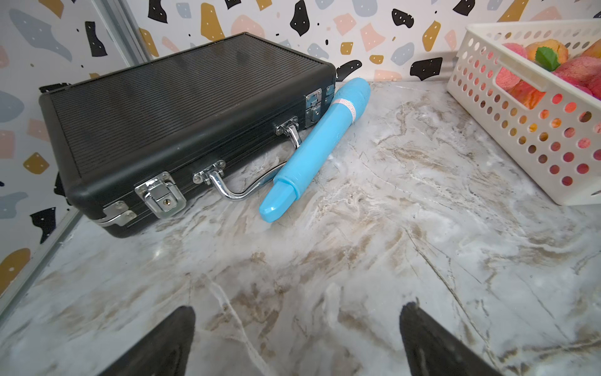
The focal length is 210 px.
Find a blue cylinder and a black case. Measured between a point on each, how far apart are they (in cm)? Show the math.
Blue cylinder: at (293, 179), depth ≈ 19.9 cm
Black case: at (192, 108), depth ≈ 21.1 cm
Gap across the image ≈ 12.1 cm
Depth gap = 21.1 - 19.9 = 1.2 cm
Straight-line distance = √(gap across the image² + depth gap²) = √(12.1² + 1.2²) = 12.2 cm
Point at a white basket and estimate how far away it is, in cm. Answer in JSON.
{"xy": [505, 118], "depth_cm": 25.2}
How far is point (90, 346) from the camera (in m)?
0.149
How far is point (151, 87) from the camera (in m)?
0.243
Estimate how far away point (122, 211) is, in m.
0.171
